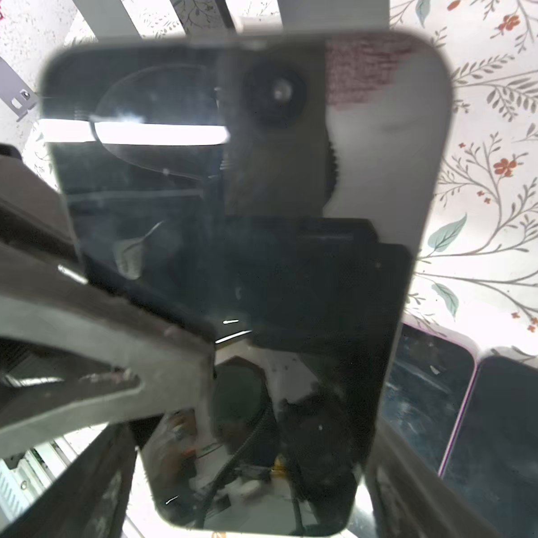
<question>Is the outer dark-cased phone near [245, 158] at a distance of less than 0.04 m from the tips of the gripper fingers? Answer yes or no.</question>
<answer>no</answer>
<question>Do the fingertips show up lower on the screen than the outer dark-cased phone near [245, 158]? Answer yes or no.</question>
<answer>yes</answer>
